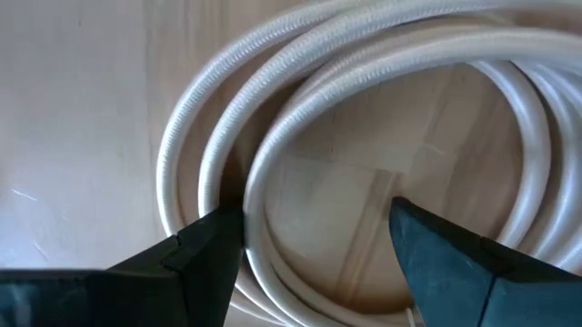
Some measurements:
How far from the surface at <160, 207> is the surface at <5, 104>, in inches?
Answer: 2.1 in
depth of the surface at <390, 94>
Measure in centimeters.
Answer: 8.5 cm
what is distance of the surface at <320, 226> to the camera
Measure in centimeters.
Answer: 10.7 cm
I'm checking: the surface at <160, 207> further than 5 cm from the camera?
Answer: Yes
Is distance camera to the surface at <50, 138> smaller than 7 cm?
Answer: No
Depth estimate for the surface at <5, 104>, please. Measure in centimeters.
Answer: 8.7 cm
